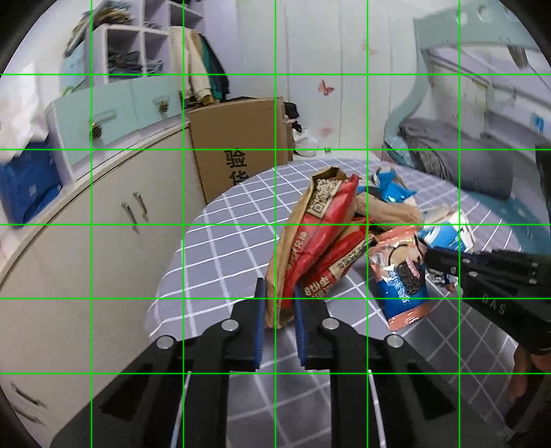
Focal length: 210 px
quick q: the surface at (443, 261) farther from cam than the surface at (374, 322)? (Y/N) N
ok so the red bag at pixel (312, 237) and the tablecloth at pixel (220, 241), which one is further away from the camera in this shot tablecloth
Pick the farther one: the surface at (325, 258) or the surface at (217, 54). surface at (217, 54)
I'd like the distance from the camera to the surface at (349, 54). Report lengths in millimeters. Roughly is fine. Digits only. 1102
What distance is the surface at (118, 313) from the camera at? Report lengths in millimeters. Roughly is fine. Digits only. 524
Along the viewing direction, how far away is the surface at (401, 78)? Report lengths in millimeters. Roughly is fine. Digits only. 1128
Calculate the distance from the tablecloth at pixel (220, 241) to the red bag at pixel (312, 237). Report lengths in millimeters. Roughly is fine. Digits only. 175
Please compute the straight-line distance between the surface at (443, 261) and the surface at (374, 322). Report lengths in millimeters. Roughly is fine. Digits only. 81
